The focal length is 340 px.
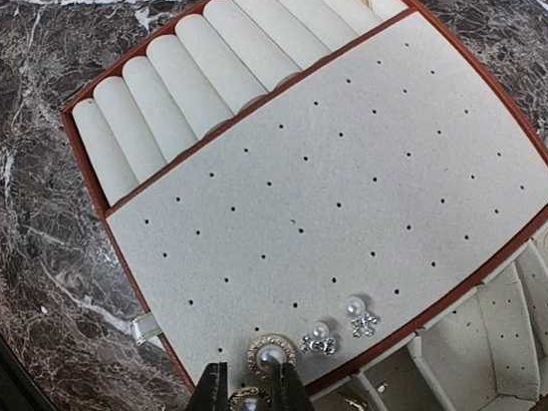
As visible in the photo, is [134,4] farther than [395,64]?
Yes

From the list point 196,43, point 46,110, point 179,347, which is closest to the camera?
point 179,347

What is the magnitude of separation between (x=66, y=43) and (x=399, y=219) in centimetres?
21.3

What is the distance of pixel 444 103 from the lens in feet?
0.349

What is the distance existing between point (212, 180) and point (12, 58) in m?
0.208

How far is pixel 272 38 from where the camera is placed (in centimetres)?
12.2

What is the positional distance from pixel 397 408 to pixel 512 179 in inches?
3.39

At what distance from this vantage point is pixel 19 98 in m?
0.172

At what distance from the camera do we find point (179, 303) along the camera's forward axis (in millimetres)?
108

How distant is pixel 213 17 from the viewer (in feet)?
0.425

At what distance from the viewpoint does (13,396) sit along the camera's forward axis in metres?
0.138

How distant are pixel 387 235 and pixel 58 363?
0.164 m

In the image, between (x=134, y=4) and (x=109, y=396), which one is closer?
(x=109, y=396)

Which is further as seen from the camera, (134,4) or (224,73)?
(134,4)

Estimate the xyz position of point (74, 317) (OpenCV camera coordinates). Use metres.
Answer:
(-0.096, 0.055, 0.140)

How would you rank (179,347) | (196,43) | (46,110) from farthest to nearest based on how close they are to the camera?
(46,110) → (196,43) → (179,347)

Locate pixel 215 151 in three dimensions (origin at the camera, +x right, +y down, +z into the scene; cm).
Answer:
(-2.0, -1.9, 11.6)

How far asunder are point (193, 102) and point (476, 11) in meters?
0.146

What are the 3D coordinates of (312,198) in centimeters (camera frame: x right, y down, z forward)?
(1.2, -0.2, 10.8)

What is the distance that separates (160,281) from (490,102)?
134 millimetres

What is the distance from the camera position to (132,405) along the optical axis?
128 millimetres

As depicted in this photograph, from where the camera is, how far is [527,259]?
95 millimetres

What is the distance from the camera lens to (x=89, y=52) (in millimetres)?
166
